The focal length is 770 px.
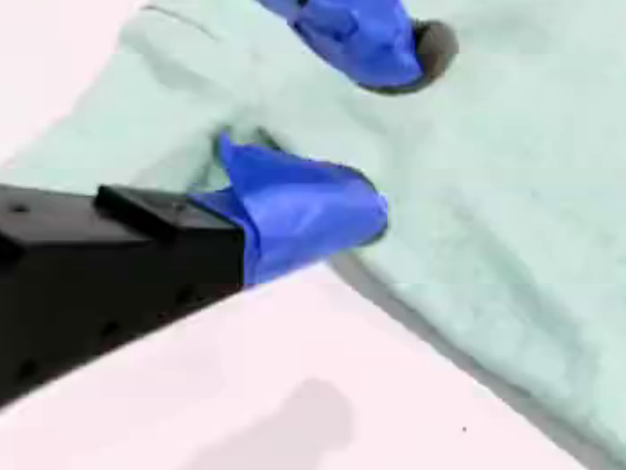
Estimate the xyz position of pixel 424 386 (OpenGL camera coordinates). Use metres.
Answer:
(0.022, -0.033, -0.151)

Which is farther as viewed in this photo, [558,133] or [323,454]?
[558,133]

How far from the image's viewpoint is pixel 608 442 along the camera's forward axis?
0.134 meters

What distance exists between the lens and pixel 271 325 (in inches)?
6.65

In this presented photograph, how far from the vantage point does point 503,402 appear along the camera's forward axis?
14.5cm

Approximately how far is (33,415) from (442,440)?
0.249 ft

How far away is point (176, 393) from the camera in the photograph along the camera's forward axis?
0.519 ft

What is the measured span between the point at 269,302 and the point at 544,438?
0.221ft

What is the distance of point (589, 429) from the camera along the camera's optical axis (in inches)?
5.39

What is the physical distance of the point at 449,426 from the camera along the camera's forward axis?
0.143 meters

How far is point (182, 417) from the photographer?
0.504 feet

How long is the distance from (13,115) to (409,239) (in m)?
0.134

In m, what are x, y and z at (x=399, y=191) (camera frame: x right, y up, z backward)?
(0.022, 0.012, -0.196)

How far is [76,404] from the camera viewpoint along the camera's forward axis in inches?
6.29

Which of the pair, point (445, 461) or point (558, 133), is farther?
point (558, 133)

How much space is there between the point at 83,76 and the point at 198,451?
0.163 m

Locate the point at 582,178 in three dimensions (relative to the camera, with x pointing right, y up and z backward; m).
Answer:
(0.069, 0.016, -0.189)

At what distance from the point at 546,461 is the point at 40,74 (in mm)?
211

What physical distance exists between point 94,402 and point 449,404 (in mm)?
67

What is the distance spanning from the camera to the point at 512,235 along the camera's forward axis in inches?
6.92

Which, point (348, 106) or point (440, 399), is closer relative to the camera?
point (440, 399)
